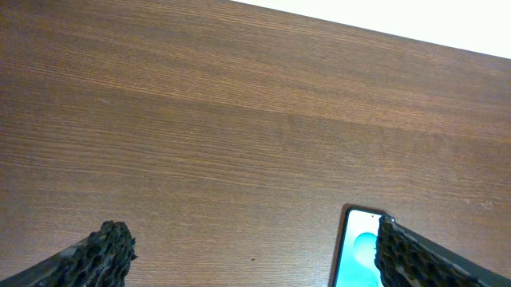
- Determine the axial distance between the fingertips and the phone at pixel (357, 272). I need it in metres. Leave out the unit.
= 0.172
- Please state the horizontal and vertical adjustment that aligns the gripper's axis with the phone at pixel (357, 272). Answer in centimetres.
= right by 14.1 / down by 24.5
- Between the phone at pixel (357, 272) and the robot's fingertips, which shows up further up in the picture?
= the robot's fingertips
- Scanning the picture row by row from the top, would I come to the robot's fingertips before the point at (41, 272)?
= yes
